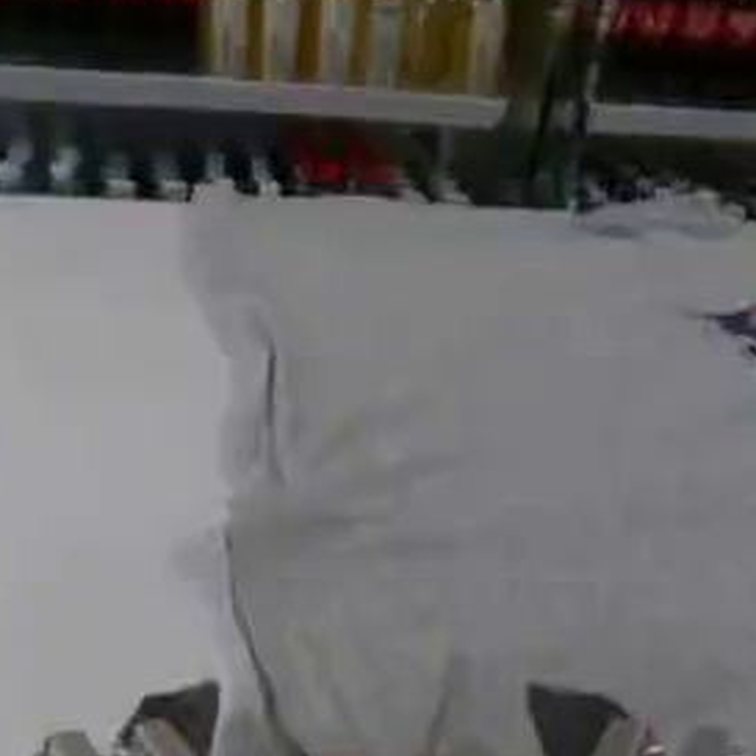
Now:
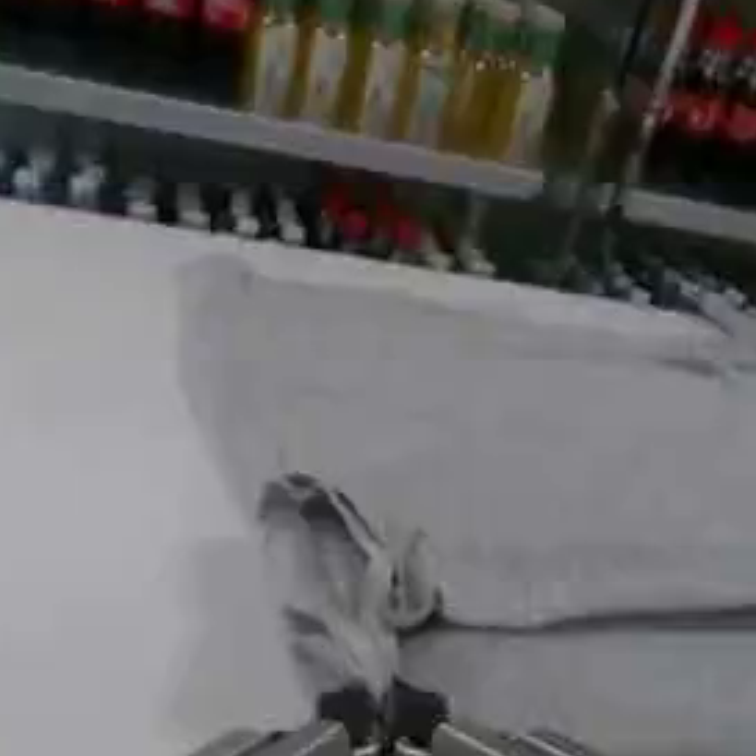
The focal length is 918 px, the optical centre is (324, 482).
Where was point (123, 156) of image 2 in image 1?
[96, 135]
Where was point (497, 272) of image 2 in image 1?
[471, 201]
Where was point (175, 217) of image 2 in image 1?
[154, 188]
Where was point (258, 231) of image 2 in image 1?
[236, 188]
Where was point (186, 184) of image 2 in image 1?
[161, 154]
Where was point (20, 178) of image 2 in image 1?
[1, 170]
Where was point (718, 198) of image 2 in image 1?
[681, 100]
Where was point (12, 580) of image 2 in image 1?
[24, 504]
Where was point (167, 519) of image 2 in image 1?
[147, 445]
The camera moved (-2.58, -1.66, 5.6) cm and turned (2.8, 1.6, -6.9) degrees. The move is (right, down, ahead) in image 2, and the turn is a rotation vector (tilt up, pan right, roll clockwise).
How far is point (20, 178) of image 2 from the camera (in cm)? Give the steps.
Match in image 1: (1, 170)
Lens distortion: small
Corrected for the turn = (1, 170) rotated by (-2.8, -1.6, 6.9) degrees = (15, 179)
Parallax in x = 15 - 20 = -5 px, too small to triangulate
Estimated depth ~ 119.7 cm
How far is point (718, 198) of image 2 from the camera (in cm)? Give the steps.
Match in image 1: (681, 100)
Lens distortion: small
Corrected for the turn = (681, 100) rotated by (-2.8, -1.6, 6.9) degrees = (685, 198)
Parallax in x = 685 - 718 = -33 px
Pixels from centre = 685 - 324 = 361 px
Depth = (focal length * move right - pixels from centre * move ahead) / parallax = (918 * (-2.58) - 361 * 5.6) / (-33) = (-2368.44 - 2021.6) / (-33) = -4390.04 / (-33) = 133.0 cm
